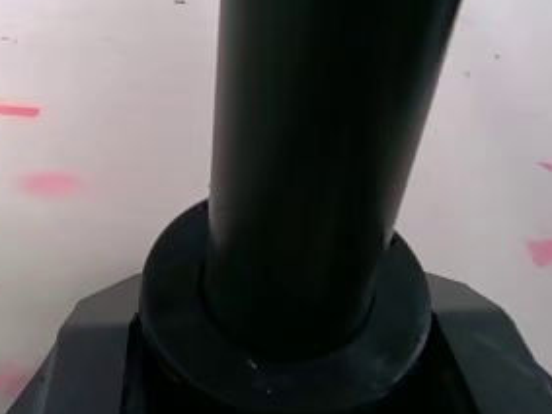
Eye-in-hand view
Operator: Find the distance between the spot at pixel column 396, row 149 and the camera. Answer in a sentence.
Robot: The estimated depth of the spot at pixel column 396, row 149 from the camera is 6.2 centimeters.
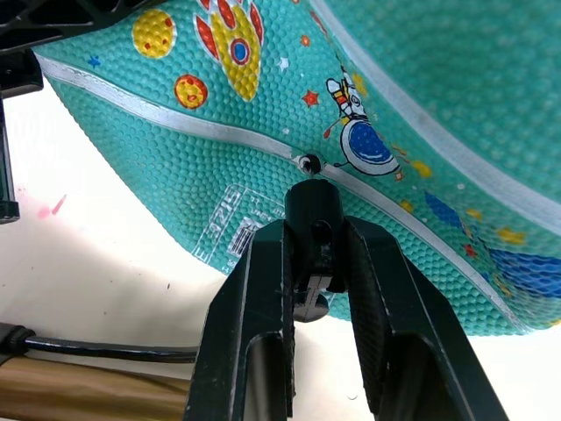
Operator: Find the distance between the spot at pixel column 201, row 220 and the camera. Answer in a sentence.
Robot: The estimated depth of the spot at pixel column 201, row 220 from the camera is 12.5 centimeters.
